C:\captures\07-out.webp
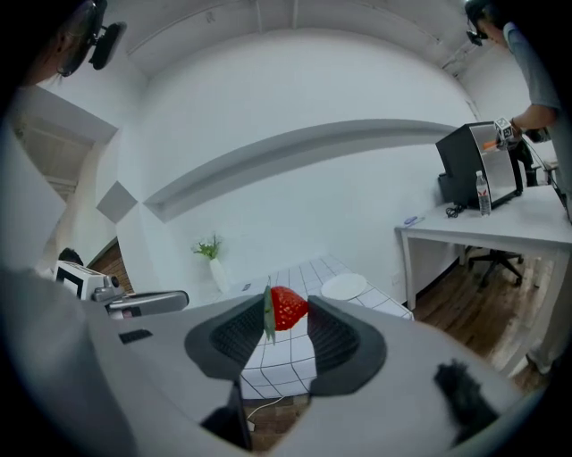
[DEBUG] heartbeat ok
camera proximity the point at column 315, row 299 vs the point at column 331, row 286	point at column 315, row 299
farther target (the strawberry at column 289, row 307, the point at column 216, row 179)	point at column 216, row 179
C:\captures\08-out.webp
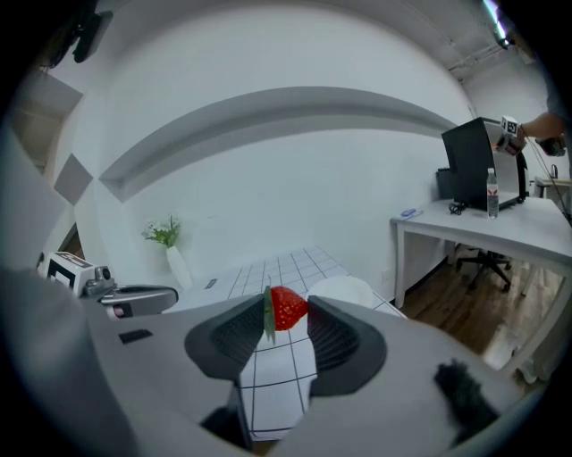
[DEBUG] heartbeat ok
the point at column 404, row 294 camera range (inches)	32.8
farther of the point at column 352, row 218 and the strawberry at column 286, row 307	point at column 352, row 218
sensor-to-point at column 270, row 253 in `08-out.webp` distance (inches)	25.5
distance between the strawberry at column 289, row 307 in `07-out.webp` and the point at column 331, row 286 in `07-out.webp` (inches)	15.8
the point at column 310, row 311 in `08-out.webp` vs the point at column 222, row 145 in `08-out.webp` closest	point at column 310, row 311 in `08-out.webp`
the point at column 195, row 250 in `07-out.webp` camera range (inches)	24.8
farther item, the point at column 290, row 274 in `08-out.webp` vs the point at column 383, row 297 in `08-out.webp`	point at column 383, row 297 in `08-out.webp`
